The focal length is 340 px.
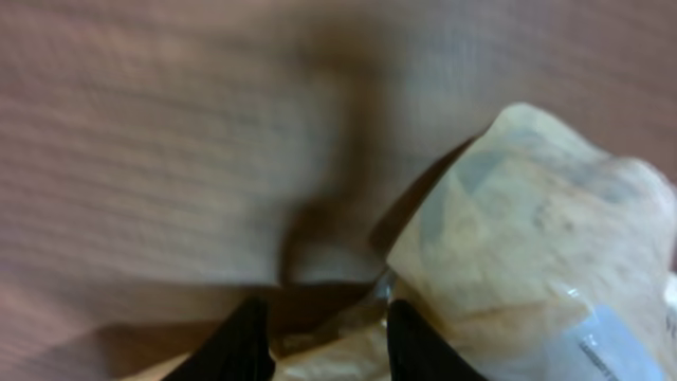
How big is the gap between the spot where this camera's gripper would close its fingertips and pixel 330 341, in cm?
2.4

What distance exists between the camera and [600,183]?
3.79 inches

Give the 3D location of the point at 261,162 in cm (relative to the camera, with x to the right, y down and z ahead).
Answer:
(-2.1, -0.8, 9.9)

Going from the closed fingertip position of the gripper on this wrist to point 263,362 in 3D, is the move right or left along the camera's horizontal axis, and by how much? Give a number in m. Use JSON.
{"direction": "left", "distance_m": 0.020}

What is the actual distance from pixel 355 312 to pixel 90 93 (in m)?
0.102

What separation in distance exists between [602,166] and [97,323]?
0.547 feet

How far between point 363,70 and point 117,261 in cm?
9.7

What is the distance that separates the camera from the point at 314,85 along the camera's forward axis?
0.304 feet

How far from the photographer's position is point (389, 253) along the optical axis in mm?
104

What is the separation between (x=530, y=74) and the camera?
0.089 m

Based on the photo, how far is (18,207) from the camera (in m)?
0.107

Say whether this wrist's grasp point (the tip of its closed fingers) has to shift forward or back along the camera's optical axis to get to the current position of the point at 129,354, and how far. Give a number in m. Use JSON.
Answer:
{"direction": "forward", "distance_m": 0.024}

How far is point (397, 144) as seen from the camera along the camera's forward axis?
0.096 meters

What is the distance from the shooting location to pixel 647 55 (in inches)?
3.41

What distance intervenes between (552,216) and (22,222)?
0.162 m

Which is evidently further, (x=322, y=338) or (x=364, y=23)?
(x=322, y=338)

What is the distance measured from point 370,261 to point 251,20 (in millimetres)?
76

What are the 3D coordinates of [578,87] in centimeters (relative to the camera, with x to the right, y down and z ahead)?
(6.4, -2.7, 8.9)

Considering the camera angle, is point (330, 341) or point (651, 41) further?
point (330, 341)

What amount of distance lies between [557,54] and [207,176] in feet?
0.330

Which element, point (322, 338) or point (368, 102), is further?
point (322, 338)

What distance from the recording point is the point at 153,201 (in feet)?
0.340

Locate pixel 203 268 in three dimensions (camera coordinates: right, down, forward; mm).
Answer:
(-42, 25, 108)

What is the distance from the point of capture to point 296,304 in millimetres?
110

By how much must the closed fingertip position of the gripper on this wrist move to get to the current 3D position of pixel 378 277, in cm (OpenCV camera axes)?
(1.3, -0.7, 1.1)
